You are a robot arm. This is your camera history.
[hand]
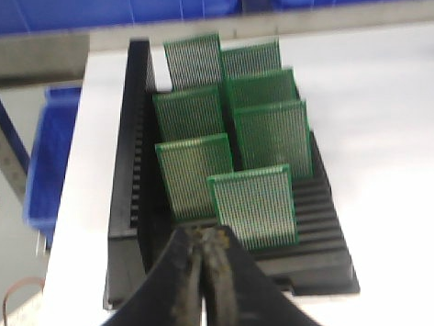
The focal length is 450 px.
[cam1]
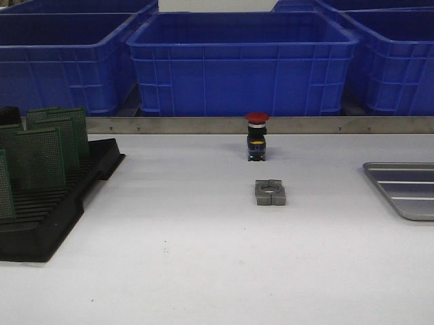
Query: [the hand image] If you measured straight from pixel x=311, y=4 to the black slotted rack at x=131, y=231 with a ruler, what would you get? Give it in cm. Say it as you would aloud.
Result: forty centimetres
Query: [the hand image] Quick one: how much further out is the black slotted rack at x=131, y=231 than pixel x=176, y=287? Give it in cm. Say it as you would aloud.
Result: twenty-one centimetres
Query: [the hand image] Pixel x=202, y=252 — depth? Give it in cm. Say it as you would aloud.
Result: ten centimetres
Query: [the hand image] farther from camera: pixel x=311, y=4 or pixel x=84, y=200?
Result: pixel x=311, y=4
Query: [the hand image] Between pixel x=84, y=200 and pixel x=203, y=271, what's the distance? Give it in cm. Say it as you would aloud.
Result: thirty-six centimetres
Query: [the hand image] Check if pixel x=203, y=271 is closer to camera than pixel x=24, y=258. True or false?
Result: true
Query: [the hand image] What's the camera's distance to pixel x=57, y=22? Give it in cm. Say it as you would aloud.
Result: fifty-four centimetres
